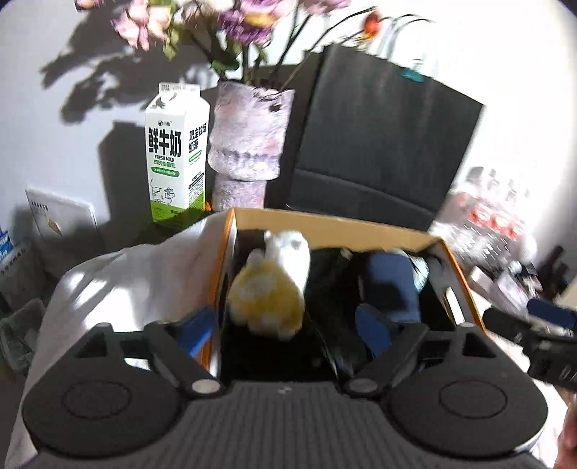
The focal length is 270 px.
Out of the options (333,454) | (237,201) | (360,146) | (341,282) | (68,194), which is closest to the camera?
(333,454)

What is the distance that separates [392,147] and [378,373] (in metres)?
0.358

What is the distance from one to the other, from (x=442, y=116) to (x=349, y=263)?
0.821ft

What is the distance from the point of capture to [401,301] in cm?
28.0

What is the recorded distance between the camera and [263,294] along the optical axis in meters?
0.211

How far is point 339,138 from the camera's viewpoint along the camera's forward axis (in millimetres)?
356

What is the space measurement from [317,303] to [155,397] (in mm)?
261

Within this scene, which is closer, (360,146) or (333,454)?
(333,454)

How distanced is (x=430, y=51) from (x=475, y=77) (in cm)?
9.8

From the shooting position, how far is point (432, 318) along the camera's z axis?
0.318 m

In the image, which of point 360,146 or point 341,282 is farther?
point 360,146

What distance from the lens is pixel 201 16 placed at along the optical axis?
9.95 inches

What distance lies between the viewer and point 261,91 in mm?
313

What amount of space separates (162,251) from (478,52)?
58.4 centimetres

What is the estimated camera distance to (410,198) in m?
0.385

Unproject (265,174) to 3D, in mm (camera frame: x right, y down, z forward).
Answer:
(-31, -101, 397)

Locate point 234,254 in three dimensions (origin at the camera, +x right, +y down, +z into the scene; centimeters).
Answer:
(-6.2, 1.6, 31.8)

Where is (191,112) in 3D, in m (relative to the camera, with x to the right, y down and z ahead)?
(-0.123, -0.169, 0.308)

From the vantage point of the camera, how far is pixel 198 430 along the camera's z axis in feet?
0.140

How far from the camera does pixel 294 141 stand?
0.395 m

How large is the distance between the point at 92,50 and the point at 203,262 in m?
0.568

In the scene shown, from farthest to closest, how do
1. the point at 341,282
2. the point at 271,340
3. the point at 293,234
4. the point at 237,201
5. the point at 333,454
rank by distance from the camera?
the point at 237,201, the point at 341,282, the point at 293,234, the point at 271,340, the point at 333,454
